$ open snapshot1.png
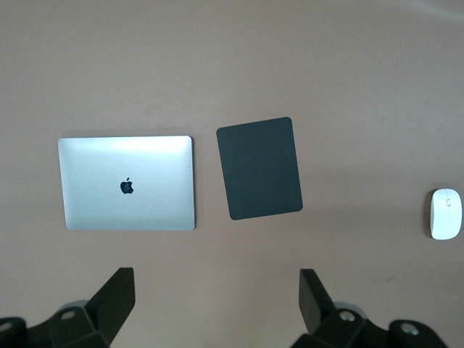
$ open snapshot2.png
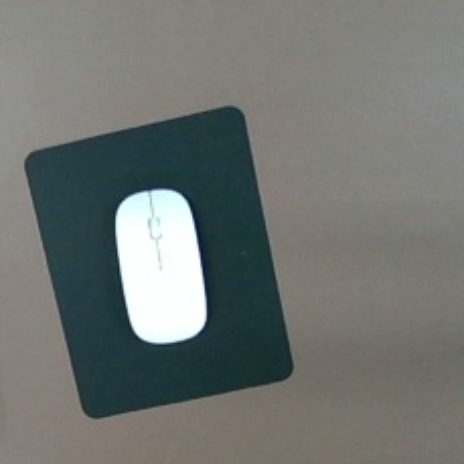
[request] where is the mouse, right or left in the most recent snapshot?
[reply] left
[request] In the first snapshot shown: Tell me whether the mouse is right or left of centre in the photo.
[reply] right
